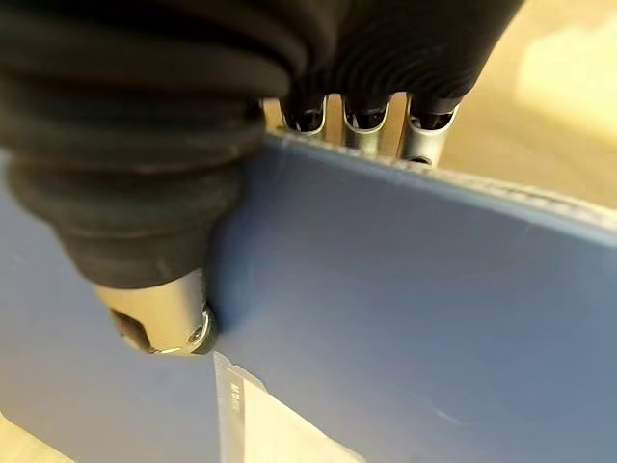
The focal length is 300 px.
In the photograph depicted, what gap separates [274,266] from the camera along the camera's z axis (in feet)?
0.304

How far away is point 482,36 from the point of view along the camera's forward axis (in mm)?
65

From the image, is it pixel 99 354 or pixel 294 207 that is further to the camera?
pixel 99 354

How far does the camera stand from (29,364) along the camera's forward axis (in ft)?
0.647

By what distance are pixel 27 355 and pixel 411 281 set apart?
235 mm

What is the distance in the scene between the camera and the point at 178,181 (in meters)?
0.063

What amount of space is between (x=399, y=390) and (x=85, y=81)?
10.7cm

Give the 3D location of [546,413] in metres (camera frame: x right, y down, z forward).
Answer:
(0.067, 0.044, 0.080)

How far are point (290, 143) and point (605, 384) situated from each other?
0.094 metres

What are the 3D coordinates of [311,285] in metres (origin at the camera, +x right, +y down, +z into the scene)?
(0.006, 0.012, 0.092)

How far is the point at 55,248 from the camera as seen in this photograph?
13.0 centimetres

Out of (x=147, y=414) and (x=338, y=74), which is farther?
(x=147, y=414)

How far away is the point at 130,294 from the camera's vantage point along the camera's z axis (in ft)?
0.252

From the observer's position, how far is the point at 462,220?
68mm

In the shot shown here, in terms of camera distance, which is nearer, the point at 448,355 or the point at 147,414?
the point at 448,355

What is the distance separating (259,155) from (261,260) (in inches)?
1.27

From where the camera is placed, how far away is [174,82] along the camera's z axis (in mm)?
48
